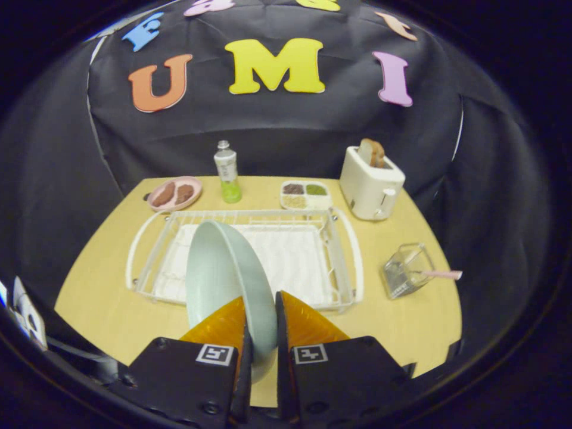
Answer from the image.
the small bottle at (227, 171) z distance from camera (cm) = 52.6
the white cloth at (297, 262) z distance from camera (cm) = 42.2
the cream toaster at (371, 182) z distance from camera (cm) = 45.9
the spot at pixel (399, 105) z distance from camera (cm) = 56.1
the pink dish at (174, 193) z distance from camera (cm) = 61.6
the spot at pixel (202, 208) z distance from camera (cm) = 57.8
